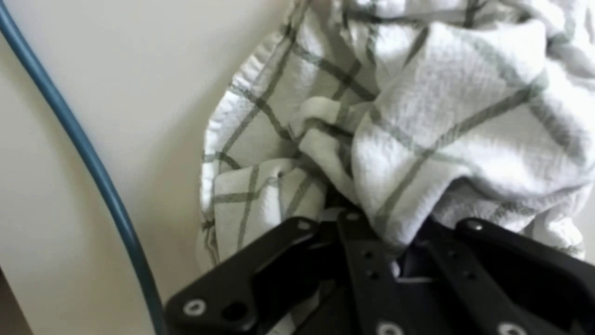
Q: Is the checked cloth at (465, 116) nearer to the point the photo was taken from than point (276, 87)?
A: Yes
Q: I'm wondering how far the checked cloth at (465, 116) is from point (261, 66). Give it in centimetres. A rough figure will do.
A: 9
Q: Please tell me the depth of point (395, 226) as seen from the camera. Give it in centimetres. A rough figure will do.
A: 12
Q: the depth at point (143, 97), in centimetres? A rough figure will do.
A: 20
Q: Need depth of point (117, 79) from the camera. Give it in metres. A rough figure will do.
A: 0.20
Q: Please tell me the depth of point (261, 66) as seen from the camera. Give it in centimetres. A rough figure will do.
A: 16
